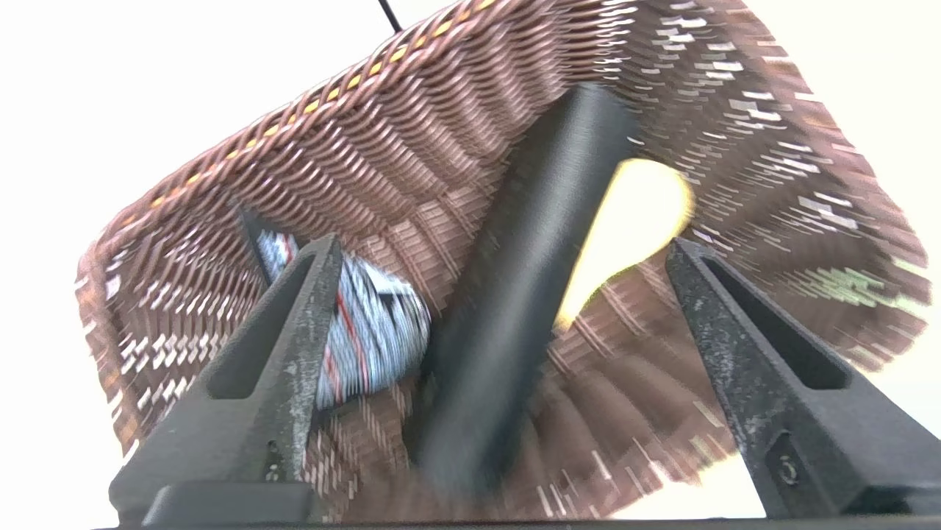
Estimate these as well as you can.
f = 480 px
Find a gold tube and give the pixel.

I can't see the gold tube here.

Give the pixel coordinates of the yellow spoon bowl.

(x=632, y=213)

